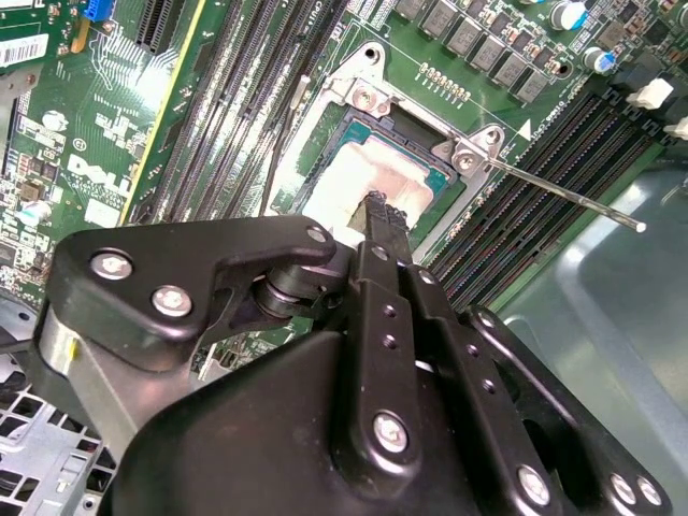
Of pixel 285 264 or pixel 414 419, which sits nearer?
pixel 414 419

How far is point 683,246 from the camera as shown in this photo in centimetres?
15.1

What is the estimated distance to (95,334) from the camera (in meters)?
0.066

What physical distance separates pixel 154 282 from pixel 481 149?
13.3 cm

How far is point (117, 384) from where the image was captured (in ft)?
0.208

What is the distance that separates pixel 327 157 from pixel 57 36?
0.093 m

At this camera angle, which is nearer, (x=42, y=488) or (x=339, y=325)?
(x=339, y=325)

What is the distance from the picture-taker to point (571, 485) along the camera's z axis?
8.4 centimetres

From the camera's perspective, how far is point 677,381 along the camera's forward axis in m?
0.132

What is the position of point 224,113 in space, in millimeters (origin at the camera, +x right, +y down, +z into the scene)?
(-44, -53, 159)

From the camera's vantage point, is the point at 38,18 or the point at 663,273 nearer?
the point at 38,18

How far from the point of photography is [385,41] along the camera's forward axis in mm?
147

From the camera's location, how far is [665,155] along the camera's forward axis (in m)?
0.168

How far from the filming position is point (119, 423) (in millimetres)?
61

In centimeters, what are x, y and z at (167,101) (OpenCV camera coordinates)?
(-5.3, -4.6, 12.7)

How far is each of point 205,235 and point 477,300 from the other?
0.501 feet

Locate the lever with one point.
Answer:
(559,188)

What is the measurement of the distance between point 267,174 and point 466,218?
3.40 inches
